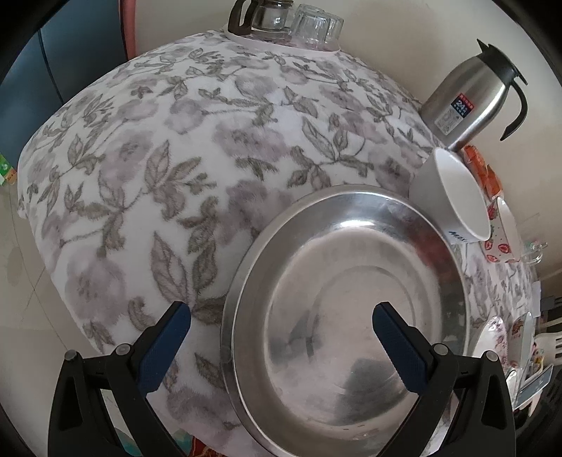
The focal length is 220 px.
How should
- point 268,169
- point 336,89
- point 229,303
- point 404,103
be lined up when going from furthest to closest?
point 404,103 → point 336,89 → point 268,169 → point 229,303

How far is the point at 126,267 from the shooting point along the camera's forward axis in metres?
0.135

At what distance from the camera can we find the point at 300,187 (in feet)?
0.620

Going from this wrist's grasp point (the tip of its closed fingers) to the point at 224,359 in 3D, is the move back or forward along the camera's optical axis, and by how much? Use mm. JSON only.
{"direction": "back", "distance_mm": 27}

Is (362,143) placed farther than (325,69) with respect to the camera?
No

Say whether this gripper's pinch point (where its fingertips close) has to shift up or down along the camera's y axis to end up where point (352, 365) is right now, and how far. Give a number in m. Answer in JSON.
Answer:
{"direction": "down", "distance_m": 0.065}

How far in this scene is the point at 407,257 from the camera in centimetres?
19.2

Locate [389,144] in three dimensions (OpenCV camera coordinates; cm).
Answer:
(15.0, -13.3, 24.6)

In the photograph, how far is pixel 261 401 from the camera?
0.112m

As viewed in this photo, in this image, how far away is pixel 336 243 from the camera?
0.586 ft

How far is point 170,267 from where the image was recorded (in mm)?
143

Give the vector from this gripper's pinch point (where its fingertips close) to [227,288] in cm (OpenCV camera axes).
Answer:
(-3.7, -0.2, 1.8)

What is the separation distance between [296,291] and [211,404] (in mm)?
109

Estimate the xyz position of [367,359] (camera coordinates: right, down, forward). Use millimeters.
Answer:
(73, 99, 151)

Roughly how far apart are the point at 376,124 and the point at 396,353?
0.294 metres

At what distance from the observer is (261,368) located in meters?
0.131

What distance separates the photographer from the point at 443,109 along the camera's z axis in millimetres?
263

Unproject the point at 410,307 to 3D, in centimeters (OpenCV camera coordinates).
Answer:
(12.7, 6.4, 17.5)

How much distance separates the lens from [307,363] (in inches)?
5.59

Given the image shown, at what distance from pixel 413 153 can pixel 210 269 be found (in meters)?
0.307

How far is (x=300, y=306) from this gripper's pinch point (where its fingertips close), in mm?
32

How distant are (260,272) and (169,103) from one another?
0.754 ft

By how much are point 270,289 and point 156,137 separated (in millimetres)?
186

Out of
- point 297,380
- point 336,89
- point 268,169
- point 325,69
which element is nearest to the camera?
point 297,380

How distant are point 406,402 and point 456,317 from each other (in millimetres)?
101

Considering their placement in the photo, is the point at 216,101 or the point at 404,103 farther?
the point at 404,103

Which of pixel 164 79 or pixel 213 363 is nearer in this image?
pixel 213 363
